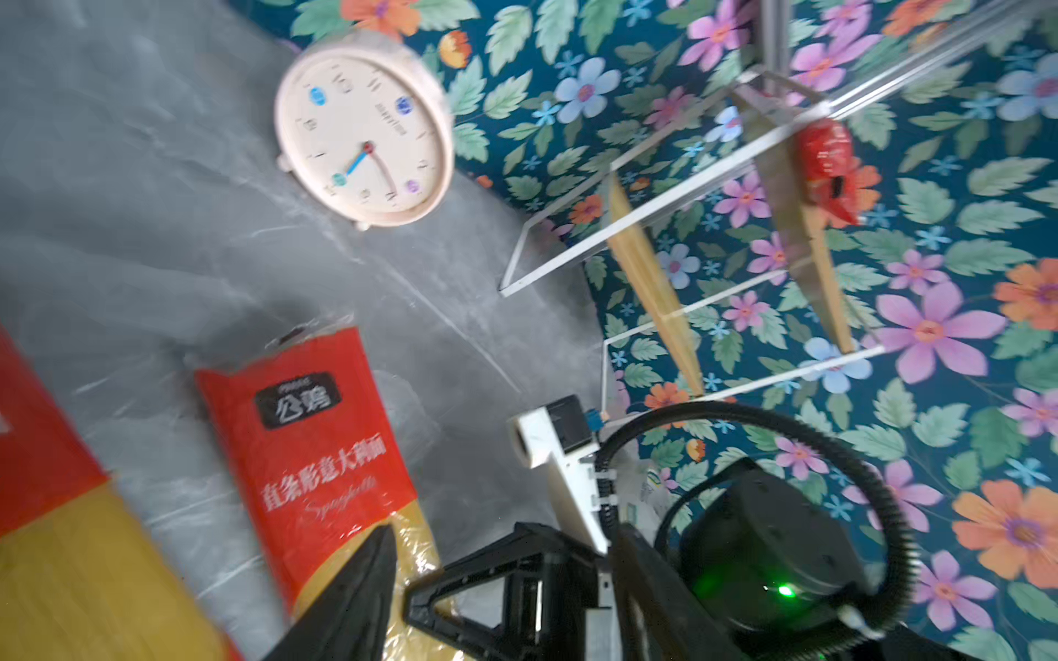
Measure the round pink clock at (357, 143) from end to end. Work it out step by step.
Physical span: about 13.1 cm
Opposite edges: (313, 196), (425, 63)
Apparent span = sqrt((425 - 313)^2 + (196 - 63)^2) = 174 px
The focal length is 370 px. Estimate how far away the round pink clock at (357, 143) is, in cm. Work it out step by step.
Depth = focal length * physical span / apparent span = 370 * 13.1 / 174 = 27.9 cm
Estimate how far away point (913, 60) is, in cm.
56.0
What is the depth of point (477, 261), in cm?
47.4
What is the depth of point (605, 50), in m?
0.457
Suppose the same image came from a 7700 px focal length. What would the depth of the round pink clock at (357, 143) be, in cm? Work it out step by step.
Depth = focal length * physical span / apparent span = 7700 * 13.1 / 174 = 579.7 cm
